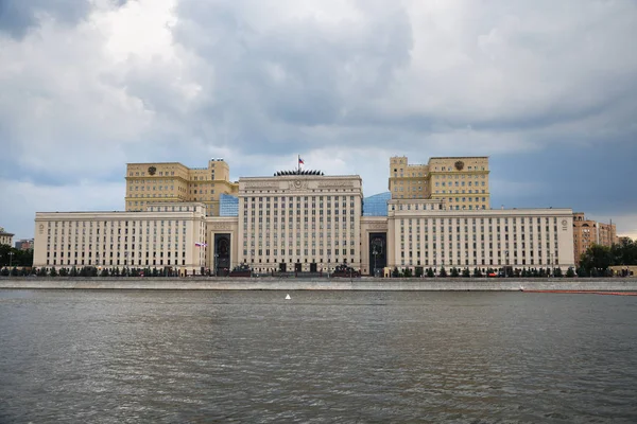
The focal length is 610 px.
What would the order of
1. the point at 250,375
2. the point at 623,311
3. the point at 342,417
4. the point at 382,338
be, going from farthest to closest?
the point at 623,311 → the point at 382,338 → the point at 250,375 → the point at 342,417

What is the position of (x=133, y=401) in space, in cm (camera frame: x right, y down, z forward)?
(-755, 772, 2505)

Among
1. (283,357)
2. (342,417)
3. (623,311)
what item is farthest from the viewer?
(623,311)

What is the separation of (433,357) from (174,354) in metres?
15.3

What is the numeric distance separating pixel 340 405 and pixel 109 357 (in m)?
17.3

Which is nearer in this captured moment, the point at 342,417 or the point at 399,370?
the point at 342,417

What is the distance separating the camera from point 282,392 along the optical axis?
26.2m

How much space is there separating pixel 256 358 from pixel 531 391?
15106mm

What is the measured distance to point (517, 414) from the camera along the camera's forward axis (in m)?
23.0

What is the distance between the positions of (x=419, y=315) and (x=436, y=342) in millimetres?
23396

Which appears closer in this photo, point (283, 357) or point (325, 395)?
point (325, 395)

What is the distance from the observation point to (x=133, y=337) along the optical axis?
147 feet

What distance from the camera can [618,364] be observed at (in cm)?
3362

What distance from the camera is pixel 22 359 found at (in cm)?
3431

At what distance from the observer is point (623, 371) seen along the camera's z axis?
31.4 metres

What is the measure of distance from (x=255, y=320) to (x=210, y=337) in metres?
13.5

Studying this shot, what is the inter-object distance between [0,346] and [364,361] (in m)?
23.8

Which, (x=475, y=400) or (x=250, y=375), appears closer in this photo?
(x=475, y=400)

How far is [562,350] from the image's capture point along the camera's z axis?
38.8 meters

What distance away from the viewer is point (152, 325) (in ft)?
174

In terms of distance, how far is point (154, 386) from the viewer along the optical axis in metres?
27.8

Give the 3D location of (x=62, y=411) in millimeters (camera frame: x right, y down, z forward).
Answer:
(-9692, 7565, 23234)

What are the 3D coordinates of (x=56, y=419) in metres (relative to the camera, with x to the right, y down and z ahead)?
(-9.45, 7.50, 22.20)
